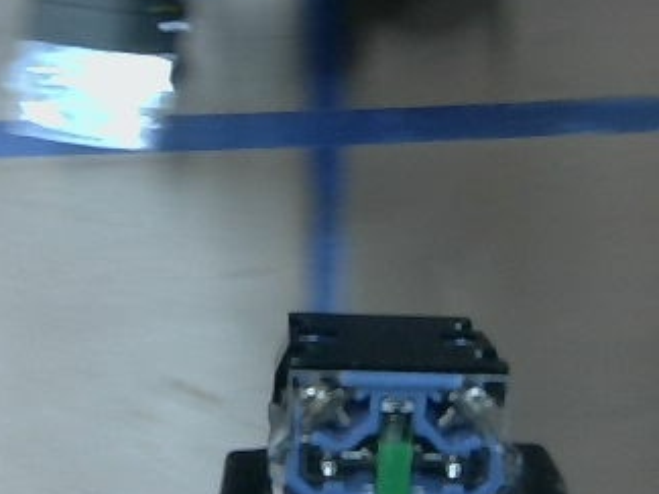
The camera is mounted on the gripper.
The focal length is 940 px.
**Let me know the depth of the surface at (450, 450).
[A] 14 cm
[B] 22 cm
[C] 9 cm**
A

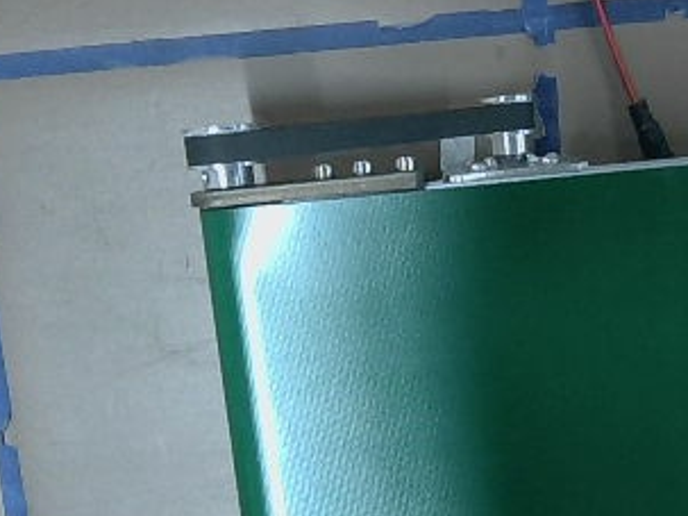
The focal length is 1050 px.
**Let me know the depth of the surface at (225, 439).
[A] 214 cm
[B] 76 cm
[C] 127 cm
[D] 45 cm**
D

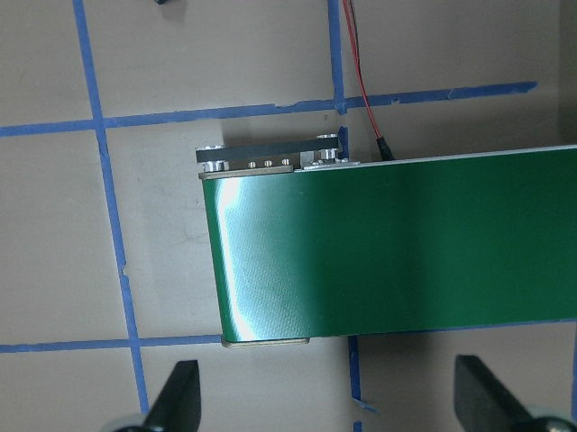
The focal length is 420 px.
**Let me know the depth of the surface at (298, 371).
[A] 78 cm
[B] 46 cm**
B

